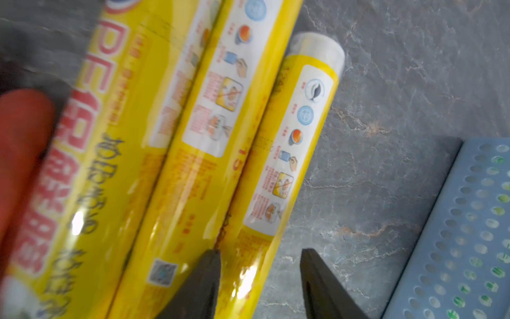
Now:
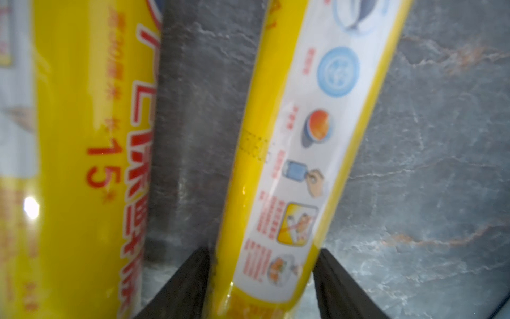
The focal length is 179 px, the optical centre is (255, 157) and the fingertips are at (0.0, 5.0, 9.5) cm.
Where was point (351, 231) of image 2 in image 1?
[320, 222]
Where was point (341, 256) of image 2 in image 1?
[314, 241]
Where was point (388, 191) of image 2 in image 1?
[339, 197]
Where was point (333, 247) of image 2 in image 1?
[309, 233]
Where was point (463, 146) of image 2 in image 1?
[373, 175]
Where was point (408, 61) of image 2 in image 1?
[349, 127]
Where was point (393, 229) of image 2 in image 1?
[341, 223]
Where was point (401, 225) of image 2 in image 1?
[345, 221]
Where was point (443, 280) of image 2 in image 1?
[367, 262]
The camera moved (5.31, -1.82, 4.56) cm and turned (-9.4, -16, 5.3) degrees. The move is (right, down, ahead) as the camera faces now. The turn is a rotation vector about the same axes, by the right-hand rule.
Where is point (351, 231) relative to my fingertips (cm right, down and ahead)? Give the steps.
Same point in image 1: (320, 222)
Lens distortion: small
Corrected for the turn = (320, 222) rotated by (9.4, 16, -5.3) degrees = (385, 188)
Parallax in y = 188 - 231 = -43 px
Pixels from centre = 188 - 157 = 31 px
Depth = (focal length * move down - pixels from centre * move ahead) / parallax = (179 * (-1.82) - 31 * 4.56) / (-43) = (-325.78 - 141.36) / (-43) = -467.14 / (-43) = 10.9 cm
Right of the camera: about 5.8 cm
Down from the camera: about 4.2 cm
From the fingertips = (right, down, depth) - fingertips = (5.8, 4.2, 10.9) - (0.0, 5.0, 9.5) = (5.8, -0.8, 1.4) cm
Between the fingers? no
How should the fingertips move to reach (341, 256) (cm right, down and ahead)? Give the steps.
Same point in image 1: (314, 241)
Lens distortion: small
Corrected for the turn = (314, 241) rotated by (9.4, 16, -5.3) degrees = (378, 208)
Parallax in y = 208 - 256 = -48 px
Pixels from centre = 208 - 157 = 51 px
Depth = (focal length * move down - pixels from centre * move ahead) / parallax = (179 * (-1.82) - 51 * 4.56) / (-48) = (-325.78 - 232.56) / (-48) = -558.34 / (-48) = 11.6 cm
Right of the camera: about 5.6 cm
Down from the camera: about 6.1 cm
From the fingertips = (right, down, depth) - fingertips = (5.6, 6.1, 11.6) - (0.0, 5.0, 9.5) = (5.6, 1.1, 2.1) cm
Between the fingers? no
